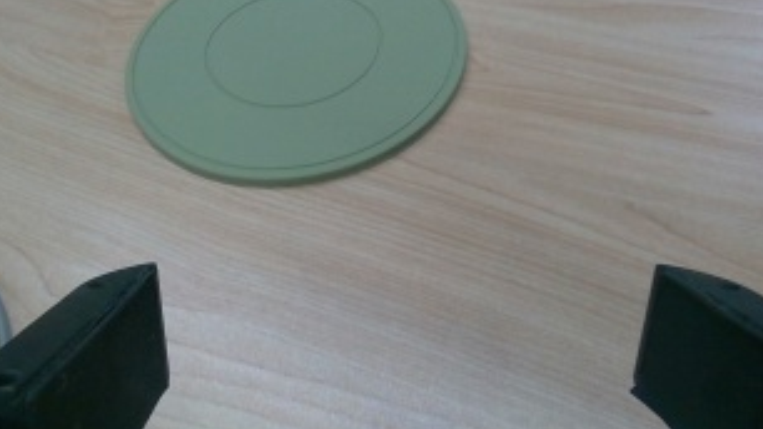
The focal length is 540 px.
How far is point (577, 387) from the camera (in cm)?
17.1
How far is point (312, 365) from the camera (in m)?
0.181
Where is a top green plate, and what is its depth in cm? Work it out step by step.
Position in the image: (297, 68)
Endpoints: (128, 68), (462, 68)
Apparent size = 462 − 128 = 334 px
Actual size ≈ 16.0 cm
Distance = focal length × actual size / apparent size = 540 × 16.0 / 334 = 25.9 cm
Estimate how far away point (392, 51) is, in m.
0.253
